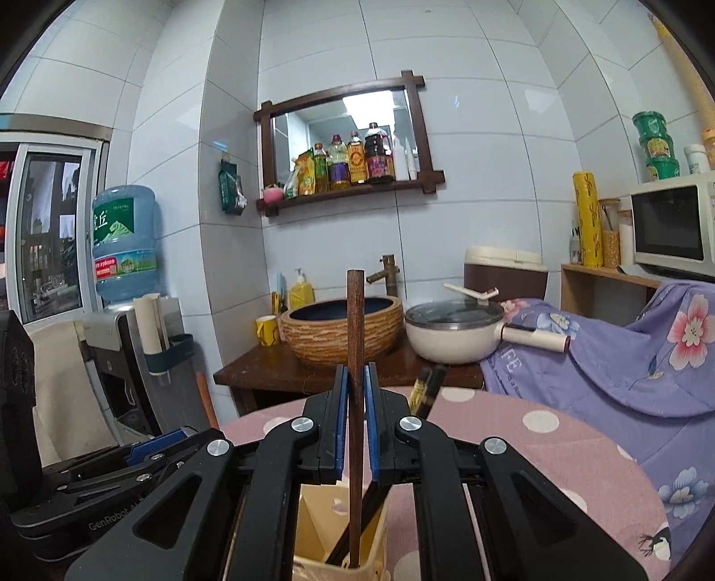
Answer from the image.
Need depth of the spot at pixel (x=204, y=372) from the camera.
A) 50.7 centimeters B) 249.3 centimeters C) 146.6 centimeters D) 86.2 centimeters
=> D
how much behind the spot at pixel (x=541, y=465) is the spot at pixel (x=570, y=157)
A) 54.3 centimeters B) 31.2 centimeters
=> A
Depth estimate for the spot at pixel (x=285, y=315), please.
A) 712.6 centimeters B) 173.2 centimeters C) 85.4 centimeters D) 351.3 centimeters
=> C
